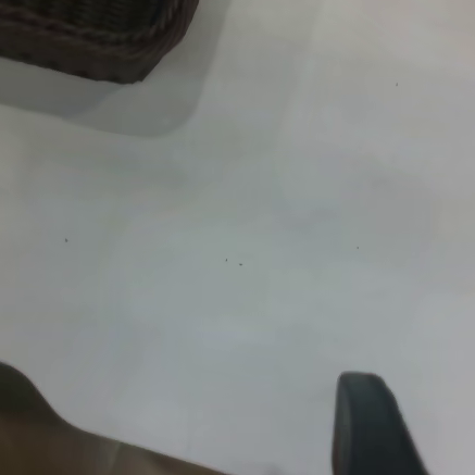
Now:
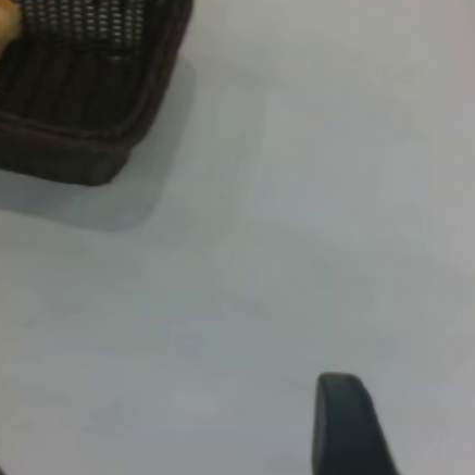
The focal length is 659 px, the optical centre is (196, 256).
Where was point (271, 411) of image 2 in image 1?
[310, 339]
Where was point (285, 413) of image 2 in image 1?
[325, 342]
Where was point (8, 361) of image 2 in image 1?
[40, 280]
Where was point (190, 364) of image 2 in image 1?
[227, 288]
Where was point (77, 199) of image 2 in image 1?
[108, 99]
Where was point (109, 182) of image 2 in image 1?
[141, 81]
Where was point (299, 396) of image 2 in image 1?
[340, 324]
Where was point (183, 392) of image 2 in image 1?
[219, 318]
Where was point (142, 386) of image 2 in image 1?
[178, 310]
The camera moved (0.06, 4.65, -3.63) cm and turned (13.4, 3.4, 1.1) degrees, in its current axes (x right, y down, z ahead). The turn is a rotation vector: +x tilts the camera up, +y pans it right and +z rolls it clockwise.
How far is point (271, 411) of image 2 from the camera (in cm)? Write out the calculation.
In image 1: (310, 339)
Lens distortion: small
Without the rotation = (310, 339) rotated by (-13.4, -3.4, -1.1) degrees = (279, 500)
Shift in y = 500 − 411 = 89 px
Pixels from centre = 500 − 256 = 244 px
Depth = (focal length × move down − pixels from centre × move ahead) / shift = (659 × 4.65 − 244 × (-3.63)) / 89 = (3064.35 − (-885.72)) / 89 = 3950.07 / 89 = 44.4 cm
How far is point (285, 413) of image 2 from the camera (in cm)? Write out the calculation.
In image 1: (325, 342)
Lens distortion: small
Without the rotation = (325, 342) rotated by (-13.4, -3.4, -1.1) degrees = (294, 503)
Shift in y = 503 − 413 = 90 px
Pixels from centre = 503 − 256 = 247 px
Depth = (focal length × move down − pixels from centre × move ahead) / shift = (659 × 4.65 − 247 × (-3.63)) / 90 = (3064.35 − (-896.61)) / 90 = 3960.96 / 90 = 44.0 cm
